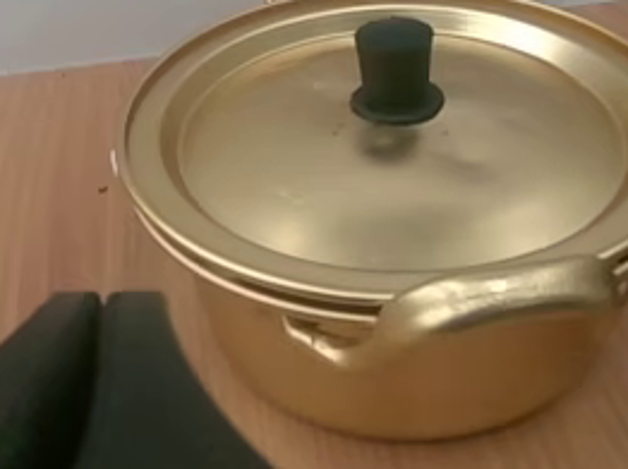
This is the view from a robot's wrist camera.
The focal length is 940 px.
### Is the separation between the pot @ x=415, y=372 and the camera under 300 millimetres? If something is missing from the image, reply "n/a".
yes

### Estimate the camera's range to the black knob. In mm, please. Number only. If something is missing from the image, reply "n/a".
271

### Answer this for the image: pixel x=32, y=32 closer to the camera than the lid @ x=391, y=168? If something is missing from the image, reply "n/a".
no

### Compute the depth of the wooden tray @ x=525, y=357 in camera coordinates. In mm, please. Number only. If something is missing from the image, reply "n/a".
n/a

